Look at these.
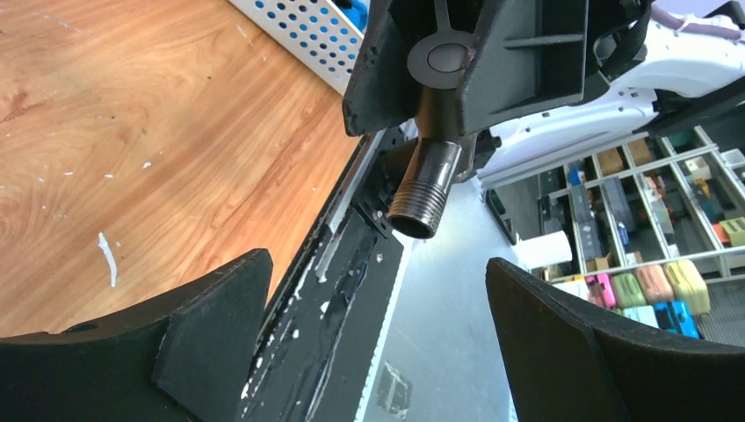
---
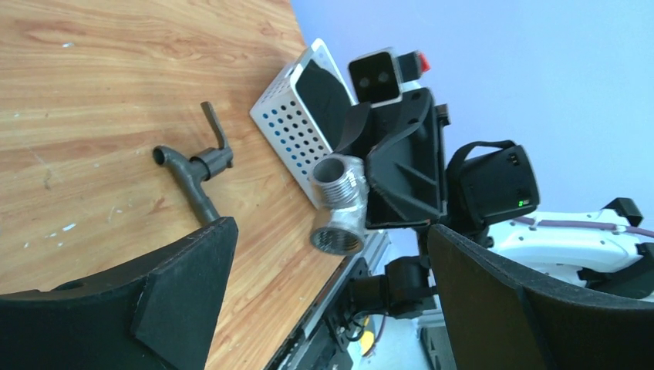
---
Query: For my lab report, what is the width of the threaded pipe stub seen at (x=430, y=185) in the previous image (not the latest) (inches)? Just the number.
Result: 0.7
